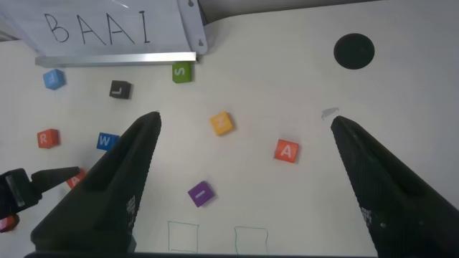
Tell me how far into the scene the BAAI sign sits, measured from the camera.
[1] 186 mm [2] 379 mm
2
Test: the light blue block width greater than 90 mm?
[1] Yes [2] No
2
